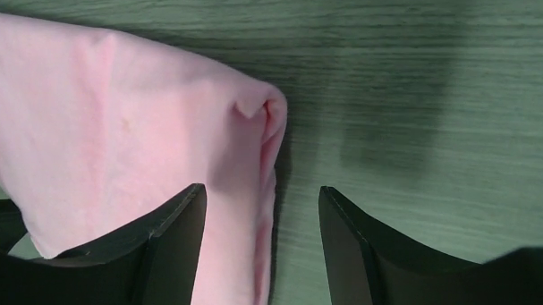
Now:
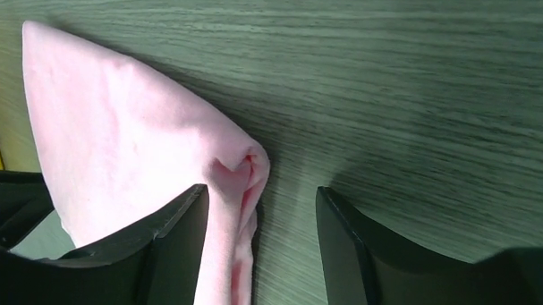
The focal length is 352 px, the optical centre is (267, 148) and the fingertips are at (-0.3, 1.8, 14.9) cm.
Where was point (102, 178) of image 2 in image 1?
[81, 172]
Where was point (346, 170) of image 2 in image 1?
[374, 98]
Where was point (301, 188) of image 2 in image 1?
[324, 130]
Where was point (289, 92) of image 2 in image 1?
[308, 32]
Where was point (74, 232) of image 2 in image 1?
[46, 243]
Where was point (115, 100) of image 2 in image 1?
[94, 79]
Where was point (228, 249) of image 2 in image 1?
[252, 206]
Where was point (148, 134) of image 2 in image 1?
[142, 106]
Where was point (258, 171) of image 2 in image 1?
[277, 117]
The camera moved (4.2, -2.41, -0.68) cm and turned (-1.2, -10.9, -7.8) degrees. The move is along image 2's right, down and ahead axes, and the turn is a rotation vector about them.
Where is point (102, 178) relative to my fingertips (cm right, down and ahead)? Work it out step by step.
Same point in image 1: (81, 172)
Lens distortion: small
Corrected for the turn = (81, 172) rotated by (1.2, 10.9, 7.8) degrees = (159, 144)
Shift in x = 159 - 102 = 57 px
Pixels from centre = 159 - 267 = -108 px
Depth = (focal length × move right - pixels from centre × move ahead) / shift = (352 × 4.2 - (-108) × (-0.68)) / 57 = (1478.4 - 73.44) / 57 = 1404.96 / 57 = 24.6 cm
Right of the camera = (x - centre x) × depth / focal length = (102 - 267) × 24.6 / 352 = -11.5 cm
Down from the camera = (y - centre y) × depth / focal length = (178 - 148) × 24.6 / 352 = 2.1 cm
From the fingertips = (right, down, depth) - fingertips = (-11.5, 2.1, 24.6) - (-0.3, 1.8, 14.9) = (-11.2, 0.3, 9.7) cm
Between the fingers? no
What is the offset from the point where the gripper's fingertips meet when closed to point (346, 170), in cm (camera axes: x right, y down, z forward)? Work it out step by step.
Same point in image 1: (374, 98)
Lens distortion: small
Corrected for the turn = (374, 98) rotated by (1.2, 10.9, 7.8) degrees = (460, 107)
Shift in x = 460 - 346 = 114 px
Pixels from centre = 460 - 267 = 193 px
Depth = (focal length × move right - pixels from centre × move ahead) / shift = (352 × 4.2 - 193 × (-0.68)) / 114 = (1478.4 - (-131.24)) / 114 = 1609.64 / 114 = 14.1 cm
Right of the camera = (x - centre x) × depth / focal length = (346 - 267) × 14.1 / 352 = 3.2 cm
Down from the camera = (y - centre y) × depth / focal length = (170 - 148) × 14.1 / 352 = 0.9 cm
From the fingertips = (right, down, depth) - fingertips = (3.2, 0.9, 14.1) - (-0.3, 1.8, 14.9) = (3.5, -0.9, -0.8) cm
Between the fingers? maybe
